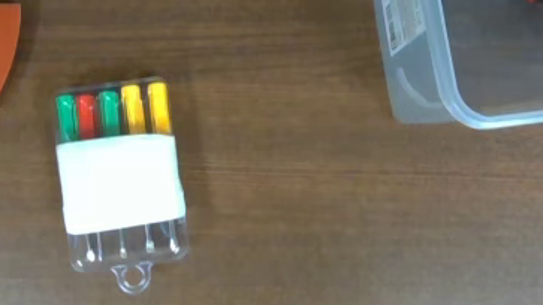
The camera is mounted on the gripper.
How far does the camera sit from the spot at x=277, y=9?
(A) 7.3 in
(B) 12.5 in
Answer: (B)
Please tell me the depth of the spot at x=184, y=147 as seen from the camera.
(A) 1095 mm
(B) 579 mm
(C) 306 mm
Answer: (C)
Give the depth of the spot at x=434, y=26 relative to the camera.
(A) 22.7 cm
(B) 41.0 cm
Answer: (A)
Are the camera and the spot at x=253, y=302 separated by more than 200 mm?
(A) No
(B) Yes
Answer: (B)
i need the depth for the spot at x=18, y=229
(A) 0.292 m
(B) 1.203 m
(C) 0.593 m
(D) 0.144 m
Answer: (A)
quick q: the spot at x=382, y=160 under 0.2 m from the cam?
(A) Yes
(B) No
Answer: (B)
